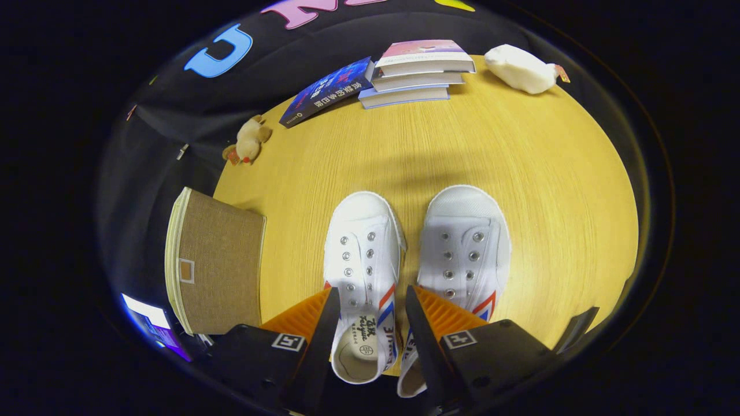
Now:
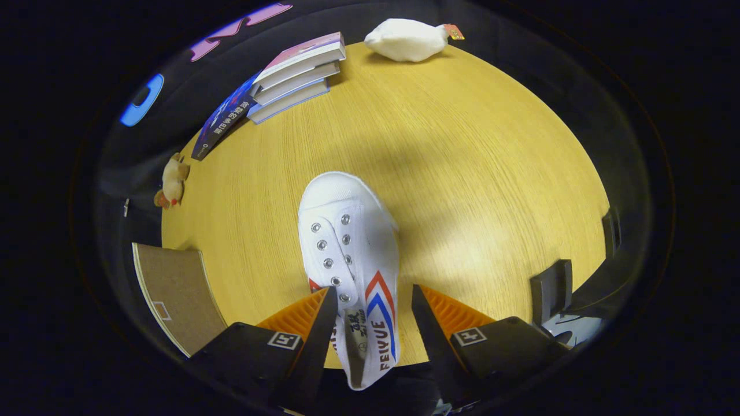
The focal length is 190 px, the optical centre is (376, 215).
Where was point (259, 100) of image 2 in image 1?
[376, 86]
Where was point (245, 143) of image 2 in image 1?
[349, 124]
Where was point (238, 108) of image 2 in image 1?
[348, 87]
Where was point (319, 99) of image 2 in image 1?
[440, 104]
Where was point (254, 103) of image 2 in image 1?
[369, 86]
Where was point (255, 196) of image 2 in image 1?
[355, 181]
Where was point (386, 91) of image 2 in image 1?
[507, 115]
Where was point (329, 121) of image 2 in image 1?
[453, 129]
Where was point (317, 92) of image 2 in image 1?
[438, 96]
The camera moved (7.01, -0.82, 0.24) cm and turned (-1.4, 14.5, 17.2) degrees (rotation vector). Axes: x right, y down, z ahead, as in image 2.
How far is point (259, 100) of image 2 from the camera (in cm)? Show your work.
In image 1: (376, 86)
Lens distortion: too large to triangulate
Estimated depth ≈ 23.1 cm
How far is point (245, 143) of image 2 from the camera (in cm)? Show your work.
In image 1: (349, 124)
Lens distortion: too large to triangulate
Estimated depth ≈ 27.6 cm
